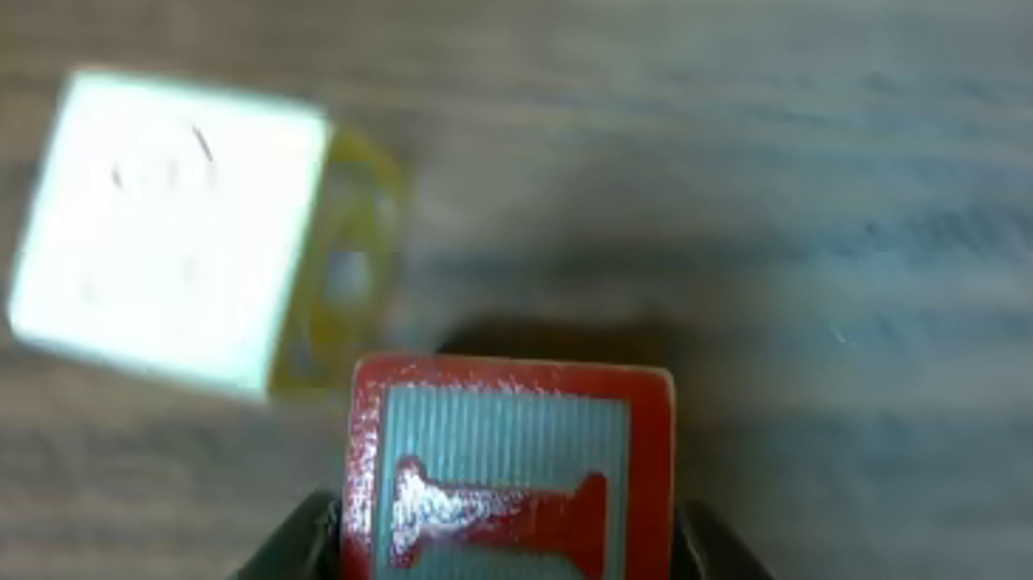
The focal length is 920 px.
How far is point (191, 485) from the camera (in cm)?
12.0
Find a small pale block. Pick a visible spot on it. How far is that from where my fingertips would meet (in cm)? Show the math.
Where the fingertips would meet: at (499, 551), depth ≈ 9.5 cm
Small pale block: at (216, 205), depth ≈ 9.3 cm
Forward = object depth - fingertip depth = 9.3 - 9.5 = -0.2 cm
Right of the fingertips ≈ -2.9 cm
Down from the fingertips ≈ -3.6 cm
Straight-line distance = √(forward² + right² + down²) = √((-0.2)² + (-2.9)² + (-3.6)²) = 4.6 cm
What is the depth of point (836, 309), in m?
0.109
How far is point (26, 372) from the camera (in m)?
0.127
